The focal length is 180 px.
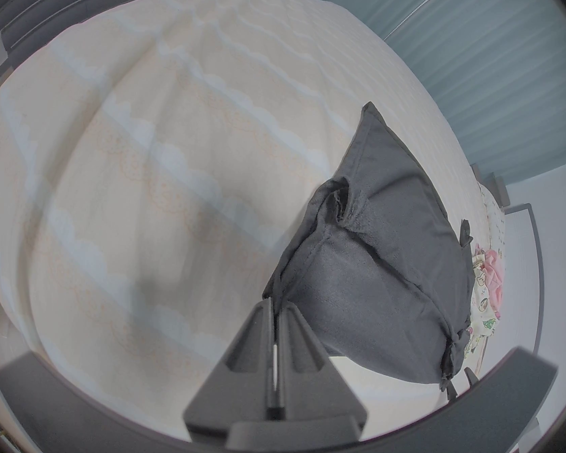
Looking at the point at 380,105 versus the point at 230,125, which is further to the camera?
the point at 380,105

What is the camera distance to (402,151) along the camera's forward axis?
210 mm

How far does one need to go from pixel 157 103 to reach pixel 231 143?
2.56 inches

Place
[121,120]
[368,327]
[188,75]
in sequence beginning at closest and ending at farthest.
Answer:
[121,120], [188,75], [368,327]

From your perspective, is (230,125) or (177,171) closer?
(177,171)

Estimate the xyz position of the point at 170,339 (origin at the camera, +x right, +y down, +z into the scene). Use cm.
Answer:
(-6.2, 6.5, 7.9)

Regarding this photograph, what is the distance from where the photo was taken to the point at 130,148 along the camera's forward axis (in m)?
0.080

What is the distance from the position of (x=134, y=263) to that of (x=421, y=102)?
814 millimetres

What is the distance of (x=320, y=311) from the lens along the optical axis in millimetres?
120

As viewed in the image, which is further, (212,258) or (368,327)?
(368,327)

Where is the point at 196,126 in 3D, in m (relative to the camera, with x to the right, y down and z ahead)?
(-0.060, -0.070, 0.103)

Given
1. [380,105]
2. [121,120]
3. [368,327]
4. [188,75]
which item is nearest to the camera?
[121,120]

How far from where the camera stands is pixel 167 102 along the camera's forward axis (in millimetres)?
94

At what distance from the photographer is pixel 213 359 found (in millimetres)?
87

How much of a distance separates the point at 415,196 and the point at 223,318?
264 millimetres

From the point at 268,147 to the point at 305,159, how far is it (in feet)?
0.110

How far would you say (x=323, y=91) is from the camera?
17.3cm

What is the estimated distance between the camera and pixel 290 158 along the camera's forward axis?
0.436 feet

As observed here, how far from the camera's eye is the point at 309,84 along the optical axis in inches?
6.47

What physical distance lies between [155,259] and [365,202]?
0.168m

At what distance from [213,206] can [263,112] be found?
9.3cm

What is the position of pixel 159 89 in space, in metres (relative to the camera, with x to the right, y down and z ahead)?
(-0.093, -0.102, 0.091)

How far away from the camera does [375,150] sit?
0.184 m
